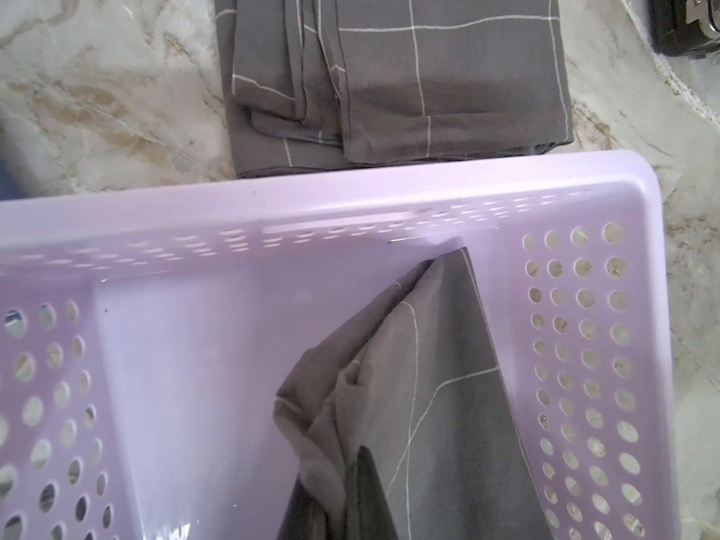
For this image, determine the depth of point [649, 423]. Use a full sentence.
The distance from the camera to point [649, 423] is 0.156 meters.

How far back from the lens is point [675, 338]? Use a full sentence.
In camera coordinates, point [675, 338] has a depth of 0.265 meters.

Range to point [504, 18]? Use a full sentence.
Point [504, 18] appears at a camera distance of 0.192 meters.

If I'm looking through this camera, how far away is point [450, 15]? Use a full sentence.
Point [450, 15] is at a depth of 0.185 meters.

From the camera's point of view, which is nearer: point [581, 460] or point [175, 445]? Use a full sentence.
Between point [581, 460] and point [175, 445], the lens is nearest to point [175, 445].

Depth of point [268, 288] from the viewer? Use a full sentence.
Point [268, 288] is at a depth of 0.172 meters.

